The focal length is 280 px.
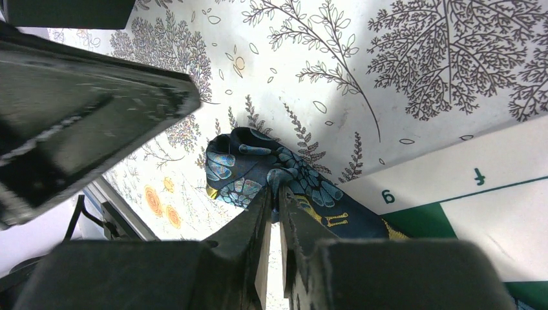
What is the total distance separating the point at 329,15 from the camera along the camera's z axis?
122mm

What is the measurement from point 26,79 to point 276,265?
6.83 inches

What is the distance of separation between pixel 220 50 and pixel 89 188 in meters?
0.42

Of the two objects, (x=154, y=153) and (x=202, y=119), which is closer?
(x=202, y=119)

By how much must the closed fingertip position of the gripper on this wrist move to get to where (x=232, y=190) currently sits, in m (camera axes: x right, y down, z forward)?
(-0.024, 0.000, 0.007)

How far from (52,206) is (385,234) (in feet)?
0.47

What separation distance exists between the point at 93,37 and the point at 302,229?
12.46 inches

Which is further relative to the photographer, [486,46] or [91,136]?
[91,136]

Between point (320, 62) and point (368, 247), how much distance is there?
0.373 feet

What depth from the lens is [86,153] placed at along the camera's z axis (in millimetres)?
120

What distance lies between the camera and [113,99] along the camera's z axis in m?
0.12

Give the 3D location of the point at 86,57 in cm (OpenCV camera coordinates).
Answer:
(-7.8, -4.1, 11.3)

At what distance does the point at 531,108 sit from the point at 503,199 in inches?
1.30

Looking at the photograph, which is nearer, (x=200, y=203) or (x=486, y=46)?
(x=486, y=46)

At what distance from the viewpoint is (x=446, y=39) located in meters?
0.10

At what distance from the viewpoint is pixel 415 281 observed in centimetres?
3.1

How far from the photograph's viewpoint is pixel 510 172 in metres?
0.10

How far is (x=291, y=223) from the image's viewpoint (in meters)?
0.10

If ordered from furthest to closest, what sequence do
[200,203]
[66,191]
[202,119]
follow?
[200,203] → [202,119] → [66,191]

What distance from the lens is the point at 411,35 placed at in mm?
104

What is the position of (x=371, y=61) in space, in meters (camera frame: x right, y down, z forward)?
(0.040, -0.041, 0.117)

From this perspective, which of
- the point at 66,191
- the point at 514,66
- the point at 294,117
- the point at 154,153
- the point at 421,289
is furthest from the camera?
the point at 154,153

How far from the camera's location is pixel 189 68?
19.8 cm

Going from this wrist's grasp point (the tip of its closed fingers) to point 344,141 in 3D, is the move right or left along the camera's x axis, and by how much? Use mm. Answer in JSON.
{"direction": "right", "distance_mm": 34}

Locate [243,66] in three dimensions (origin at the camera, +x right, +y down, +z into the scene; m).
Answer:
(-0.019, -0.054, 0.164)

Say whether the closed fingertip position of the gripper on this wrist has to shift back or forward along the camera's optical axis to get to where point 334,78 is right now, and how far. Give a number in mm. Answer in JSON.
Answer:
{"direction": "back", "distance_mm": 19}

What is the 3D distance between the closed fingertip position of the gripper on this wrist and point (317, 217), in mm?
26
